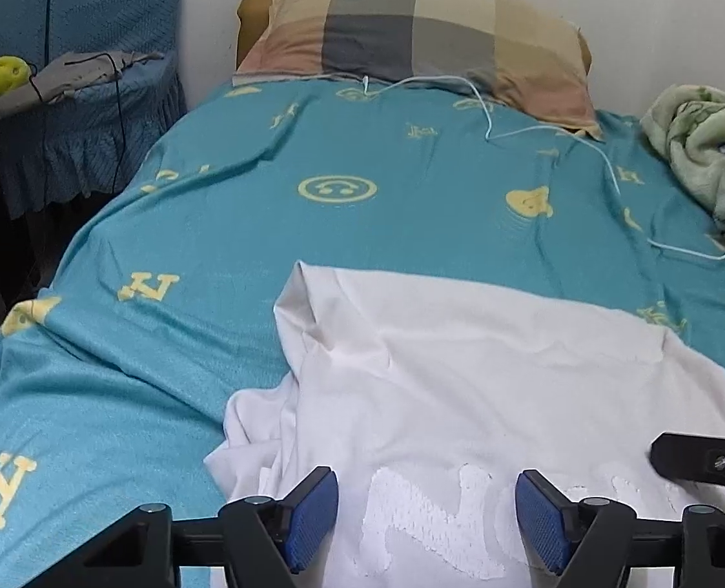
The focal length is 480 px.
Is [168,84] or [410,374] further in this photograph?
[168,84]

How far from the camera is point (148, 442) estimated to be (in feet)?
0.733

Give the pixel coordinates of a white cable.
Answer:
[592, 146]

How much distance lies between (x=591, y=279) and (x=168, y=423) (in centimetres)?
35.4

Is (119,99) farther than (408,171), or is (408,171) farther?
(119,99)

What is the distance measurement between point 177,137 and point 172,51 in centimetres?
69.3

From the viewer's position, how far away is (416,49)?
873mm

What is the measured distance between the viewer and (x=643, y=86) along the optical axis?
3.890 feet

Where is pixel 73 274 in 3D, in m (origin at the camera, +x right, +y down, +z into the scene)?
(-0.257, -0.027, 0.375)

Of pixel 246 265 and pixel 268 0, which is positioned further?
pixel 268 0

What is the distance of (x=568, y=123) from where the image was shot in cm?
84.8

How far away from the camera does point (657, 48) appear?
1.110m

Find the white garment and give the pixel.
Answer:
(489, 380)

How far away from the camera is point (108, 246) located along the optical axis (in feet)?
1.234

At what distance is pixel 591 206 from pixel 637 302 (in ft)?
0.677

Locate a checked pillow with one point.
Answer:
(424, 26)

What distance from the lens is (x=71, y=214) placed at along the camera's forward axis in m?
1.053

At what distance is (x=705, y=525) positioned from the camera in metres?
0.070

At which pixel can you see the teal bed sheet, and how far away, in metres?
[230,225], 0.407 metres

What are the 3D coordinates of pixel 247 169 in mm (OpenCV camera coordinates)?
(-124, -134, 496)

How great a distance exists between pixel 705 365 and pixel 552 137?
588 mm
